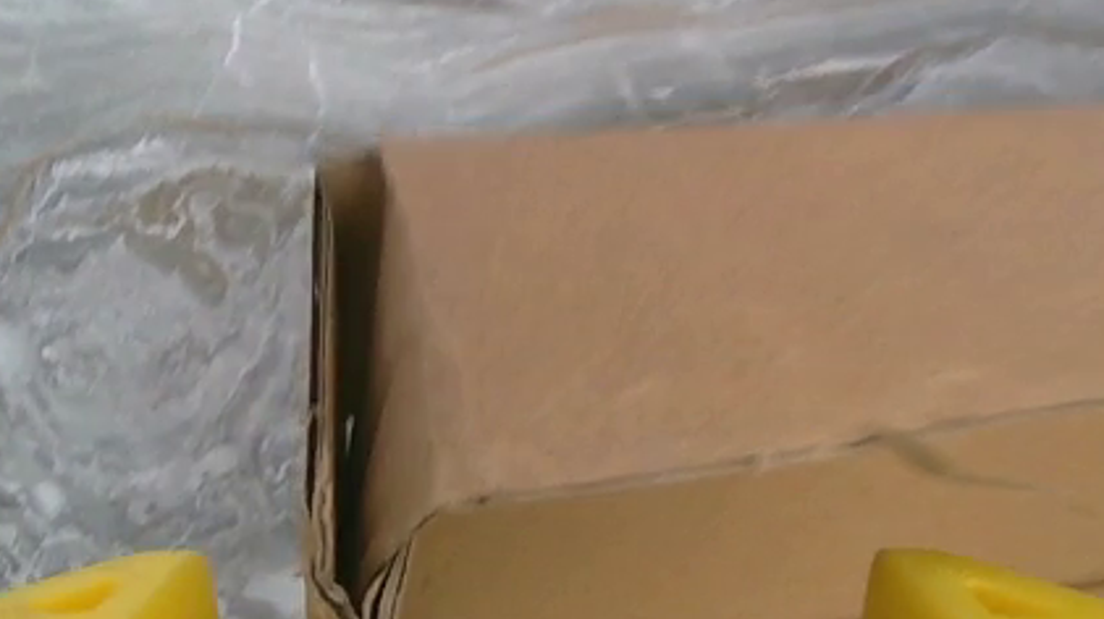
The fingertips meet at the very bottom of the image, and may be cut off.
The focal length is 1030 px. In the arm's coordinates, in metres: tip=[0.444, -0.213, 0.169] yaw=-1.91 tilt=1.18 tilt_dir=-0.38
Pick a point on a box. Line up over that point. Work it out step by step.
Box: pixel (643, 379)
Where the gripper would land: below the picture
Error right in the picture ~ 0.009 m
Error up in the picture ~ 0.019 m
Picture right, in the arm's axes = (cos(yaw), sin(yaw)) = (cos(-1.91), sin(-1.91)) = (-0.333, -0.943)
Picture up, in the arm's axes = (-sin(yaw), cos(yaw)) = (0.943, -0.333)
Move = error right * picture right + error up * picture up = 0.009 * (-0.333, -0.943) + 0.019 * (0.943, -0.333) = (0.015, -0.015) m
Goal = tip + move = (0.444, -0.213) + (0.015, -0.015) = (0.459, -0.228) m
Distance to move = sqrt(0.015**2 + (-0.015)**2) = 0.021 m
Already lined up (within 0.02 m)? 0.021 >= 0.02, so no
